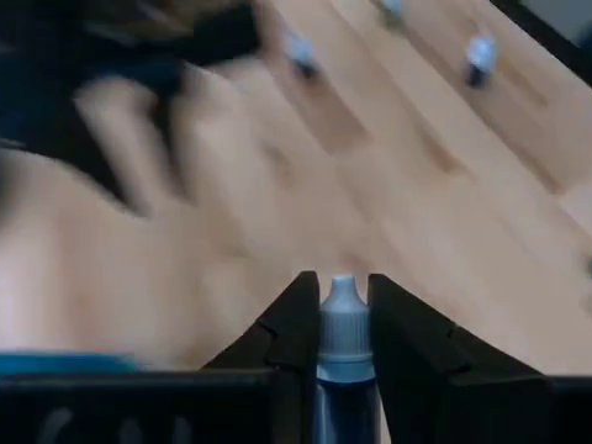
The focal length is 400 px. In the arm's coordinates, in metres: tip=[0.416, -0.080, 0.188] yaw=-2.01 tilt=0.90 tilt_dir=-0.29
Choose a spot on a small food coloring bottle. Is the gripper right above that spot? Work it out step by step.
Small food coloring bottle: pixel (339, 339)
Where the gripper would land: (351, 295)
Offset right in the picture ≈ -0.002 m
Offset up in the picture ≈ -0.014 m
Picture right, in the arm's axes = (cos(yaw), sin(yaw)) = (cos(-2.01), sin(-2.01)) = (-0.425, -0.905)
Picture up, in the arm's axes = (-sin(yaw), cos(yaw)) = (0.905, -0.425)
Move = offset right × picture right + offset up × picture up = -0.002 × (-0.425, -0.905) + (-0.014) × (0.905, -0.425) = (-0.012, 0.008) m
New position = tip + move = (0.416, -0.080) + (-0.012, 0.008) = (0.404, -0.072) m
Length of the move = √((-0.012)² + 0.008²) = 0.014 m
Lined up (within 0.02 m)? 0.014 < 0.02, so yes
